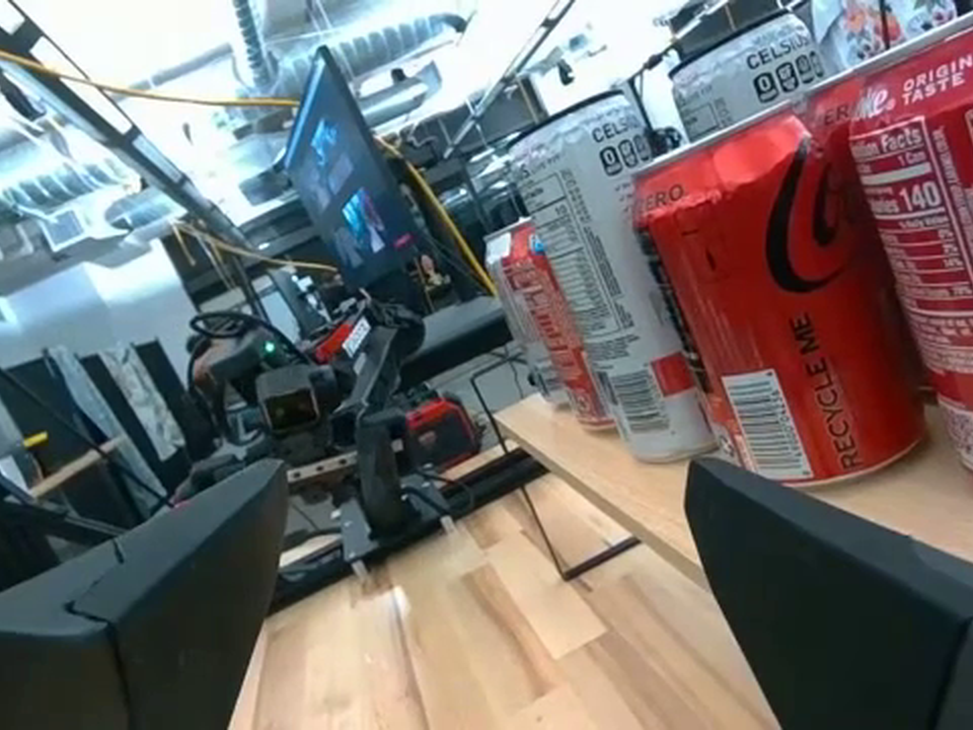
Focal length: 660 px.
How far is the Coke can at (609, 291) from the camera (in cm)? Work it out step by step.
True size ≈ 14.6 cm
Opposite edges: (571, 108), (645, 459)
Apparent size = √((645 − 571)² + (459 − 108)²) = 359 px
Distance = focal length × true size ÷ apparent size = 660 × 14.6 ÷ 359 = 26.8 cm
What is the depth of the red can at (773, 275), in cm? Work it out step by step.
True size ≈ 11.5 cm
Opposite edges: (720, 135), (849, 474)
Apparent size = √((849 − 720)² + (474 − 135)²) = 363 px
Distance = focal length × true size ÷ apparent size = 660 × 11.5 ÷ 363 = 20.9 cm
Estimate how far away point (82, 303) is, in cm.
439.6
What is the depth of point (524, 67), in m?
4.908
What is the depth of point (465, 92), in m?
4.904
